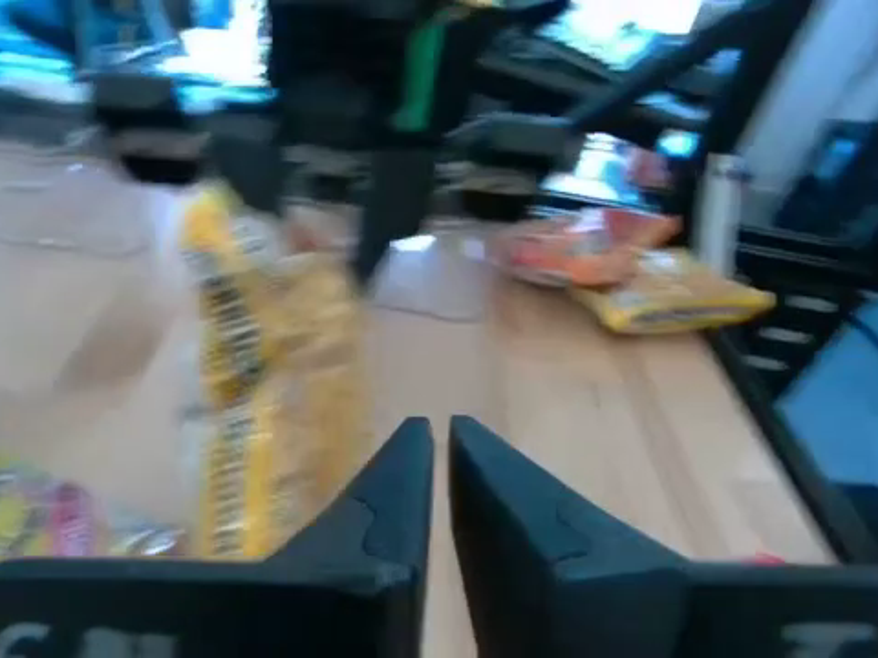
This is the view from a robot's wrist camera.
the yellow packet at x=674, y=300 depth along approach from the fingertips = 0.359 meters
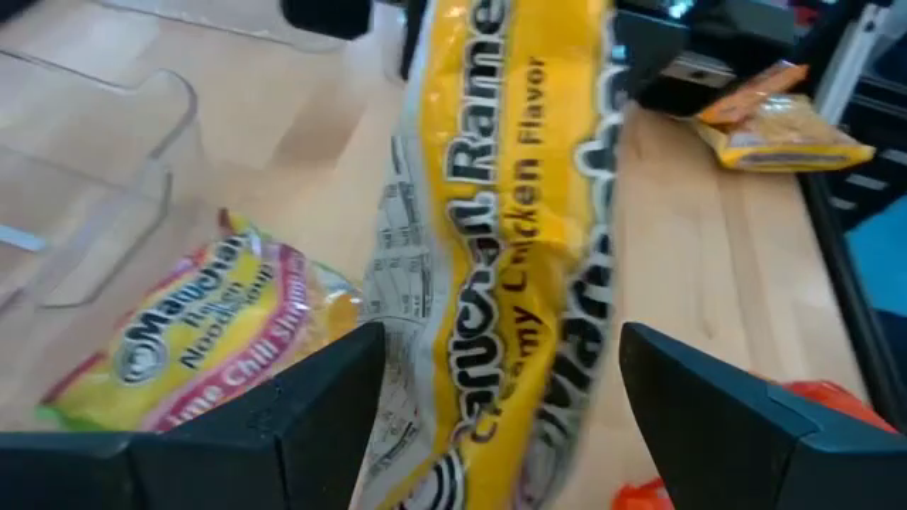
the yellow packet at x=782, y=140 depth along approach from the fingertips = 0.338 meters
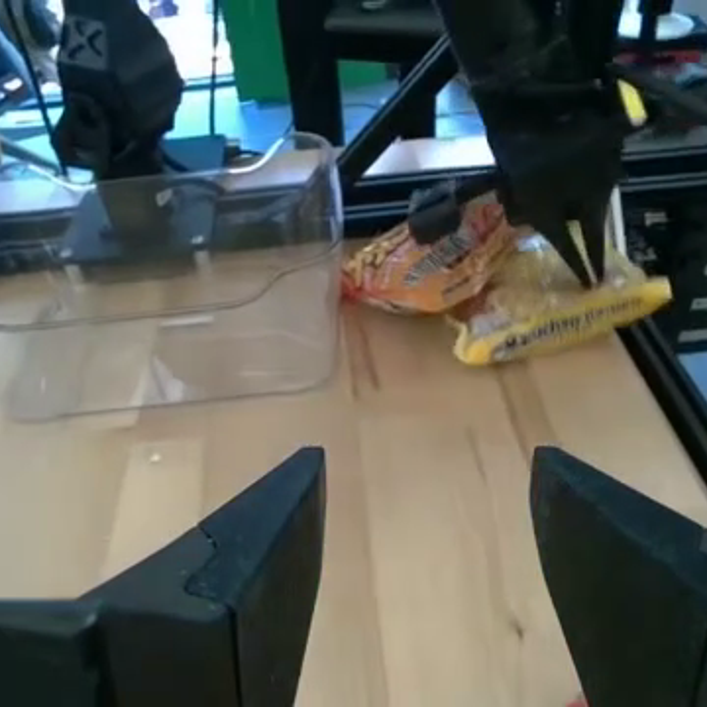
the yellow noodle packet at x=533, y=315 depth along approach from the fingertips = 0.308 meters
